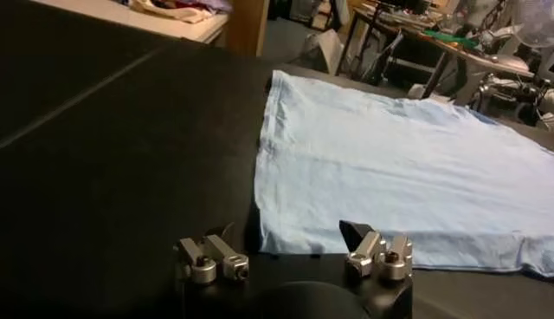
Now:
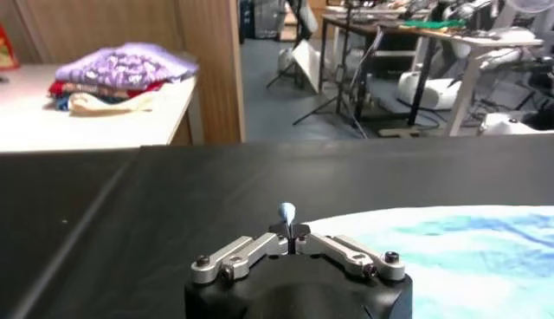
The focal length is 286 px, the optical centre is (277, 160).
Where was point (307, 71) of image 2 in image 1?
[327, 58]
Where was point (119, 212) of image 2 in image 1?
[163, 61]
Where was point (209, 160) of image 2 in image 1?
[227, 57]
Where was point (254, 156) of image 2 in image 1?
[259, 63]
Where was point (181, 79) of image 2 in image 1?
[216, 12]
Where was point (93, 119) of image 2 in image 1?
[145, 15]
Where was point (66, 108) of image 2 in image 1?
[126, 3]
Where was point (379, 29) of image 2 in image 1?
[400, 31]
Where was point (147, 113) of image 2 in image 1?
[187, 25]
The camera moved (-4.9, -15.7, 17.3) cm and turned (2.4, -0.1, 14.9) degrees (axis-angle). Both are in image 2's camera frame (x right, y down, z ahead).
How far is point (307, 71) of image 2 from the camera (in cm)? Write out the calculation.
Same point in image 1: (327, 58)
Lens distortion: small
Corrected for the turn = (327, 58) rotated by (-2.4, 0.1, -14.9) degrees = (301, 62)
Disparity in y = 62 - 71 = -9 px, too small to triangulate
Estimated depth: about 299.6 cm
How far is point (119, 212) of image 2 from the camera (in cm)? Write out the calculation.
Same point in image 1: (163, 61)
Lens distortion: small
Corrected for the turn = (163, 61) rotated by (-2.4, 0.1, -14.9) degrees = (145, 106)
Disparity in y = 106 - 212 = -106 px
Pixels from centre = 106 - 160 = -54 px
Depth = (focal length * move down - pixels from centre * move ahead) / disparity = (286 * (-15.7) - (-54) * 17.3) / (-106) = (-4490.2 - (-934.2)) / (-106) = -3556 / (-106) = 33.5 cm
